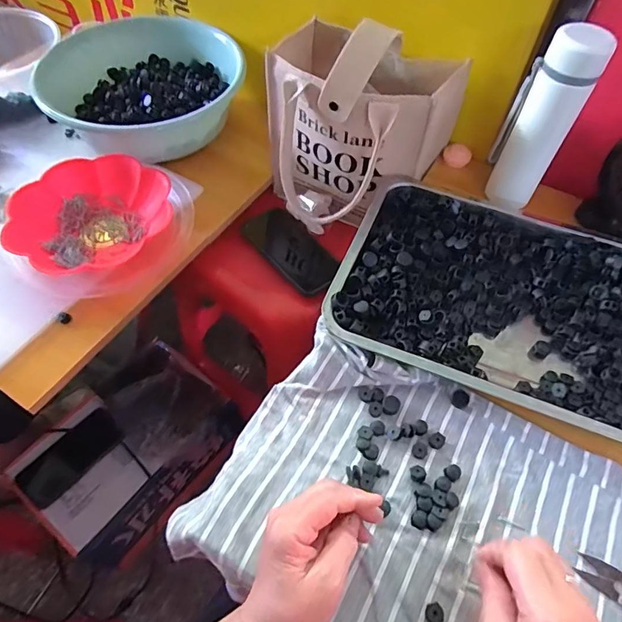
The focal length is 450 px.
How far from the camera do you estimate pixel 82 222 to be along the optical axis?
608 mm

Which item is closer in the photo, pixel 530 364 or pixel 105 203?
pixel 530 364

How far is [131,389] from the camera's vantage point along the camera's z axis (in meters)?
0.795

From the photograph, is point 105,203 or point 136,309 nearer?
point 136,309

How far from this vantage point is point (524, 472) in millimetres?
409

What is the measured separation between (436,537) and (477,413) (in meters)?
0.123

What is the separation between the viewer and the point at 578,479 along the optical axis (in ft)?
1.329

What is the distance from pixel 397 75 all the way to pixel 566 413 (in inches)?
18.09

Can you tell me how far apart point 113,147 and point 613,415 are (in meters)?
0.688

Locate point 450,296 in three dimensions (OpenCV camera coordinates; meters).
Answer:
(0.156, -0.017, 0.503)

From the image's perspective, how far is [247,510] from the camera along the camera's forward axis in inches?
15.37

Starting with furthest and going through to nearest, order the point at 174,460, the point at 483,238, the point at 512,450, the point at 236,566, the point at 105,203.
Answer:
the point at 174,460
the point at 105,203
the point at 483,238
the point at 512,450
the point at 236,566

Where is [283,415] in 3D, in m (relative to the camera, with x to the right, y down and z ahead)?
(-0.027, 0.101, 0.438)

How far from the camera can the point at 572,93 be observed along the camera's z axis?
0.469 metres

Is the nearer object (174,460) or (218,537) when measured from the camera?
(218,537)

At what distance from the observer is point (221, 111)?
664mm

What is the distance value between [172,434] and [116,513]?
0.451 ft

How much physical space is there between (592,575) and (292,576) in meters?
0.250

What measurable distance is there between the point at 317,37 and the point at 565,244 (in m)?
0.424

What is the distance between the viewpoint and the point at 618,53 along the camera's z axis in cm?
49.2

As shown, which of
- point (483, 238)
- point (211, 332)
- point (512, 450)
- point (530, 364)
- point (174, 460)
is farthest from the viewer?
point (211, 332)

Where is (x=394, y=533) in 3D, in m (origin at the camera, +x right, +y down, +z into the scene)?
(0.071, 0.188, 0.382)

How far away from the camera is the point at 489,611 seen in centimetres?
30.4
